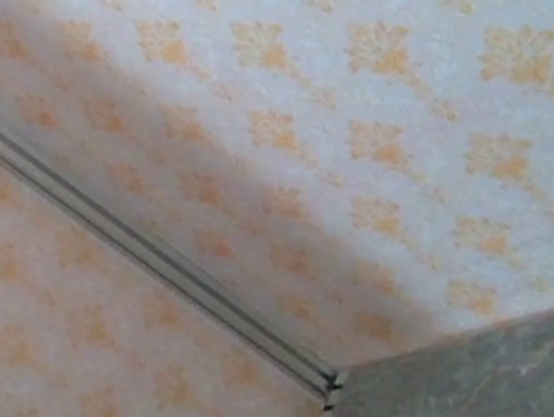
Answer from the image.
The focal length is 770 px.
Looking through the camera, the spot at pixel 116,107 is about 74cm away.
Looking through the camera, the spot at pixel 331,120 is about 65cm away.
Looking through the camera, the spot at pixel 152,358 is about 87cm away.
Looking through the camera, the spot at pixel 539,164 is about 60cm away.
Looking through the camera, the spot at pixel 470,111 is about 59cm away.
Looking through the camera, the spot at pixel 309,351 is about 96cm away.
